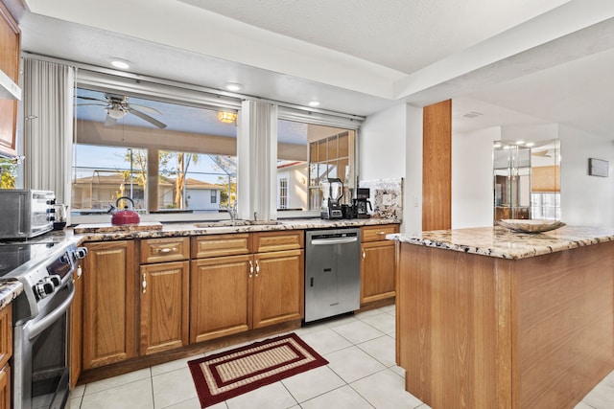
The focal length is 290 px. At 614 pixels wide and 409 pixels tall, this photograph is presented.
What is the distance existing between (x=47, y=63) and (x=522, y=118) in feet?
18.7

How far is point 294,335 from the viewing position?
2.54 m

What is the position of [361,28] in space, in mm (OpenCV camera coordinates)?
(409, -1330, 2213)

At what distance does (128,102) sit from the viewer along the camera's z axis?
2641mm

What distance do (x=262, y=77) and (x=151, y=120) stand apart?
1.07 metres

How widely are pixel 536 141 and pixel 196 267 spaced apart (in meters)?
5.82

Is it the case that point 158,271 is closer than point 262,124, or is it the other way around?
point 158,271

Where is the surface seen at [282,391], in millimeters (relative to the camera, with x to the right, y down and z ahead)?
(-150, 1150, 1806)

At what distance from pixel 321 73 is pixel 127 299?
2.38 metres

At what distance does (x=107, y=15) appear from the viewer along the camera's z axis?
6.07 feet

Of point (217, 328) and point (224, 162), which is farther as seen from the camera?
point (224, 162)

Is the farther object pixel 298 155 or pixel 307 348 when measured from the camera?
pixel 298 155

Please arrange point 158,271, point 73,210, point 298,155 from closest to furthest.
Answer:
point 158,271 → point 73,210 → point 298,155

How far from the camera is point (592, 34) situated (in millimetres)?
1871

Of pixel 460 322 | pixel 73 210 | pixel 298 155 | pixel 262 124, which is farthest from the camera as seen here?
pixel 298 155

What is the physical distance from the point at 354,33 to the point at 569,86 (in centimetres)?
279

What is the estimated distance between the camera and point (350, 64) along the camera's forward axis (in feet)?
9.18

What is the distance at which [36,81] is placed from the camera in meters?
2.09

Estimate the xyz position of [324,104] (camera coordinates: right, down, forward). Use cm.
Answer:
(20, -113, 332)

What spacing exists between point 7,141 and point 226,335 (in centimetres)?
191

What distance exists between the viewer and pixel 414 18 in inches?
82.4

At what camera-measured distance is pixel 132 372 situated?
202cm

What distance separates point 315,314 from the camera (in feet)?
8.85
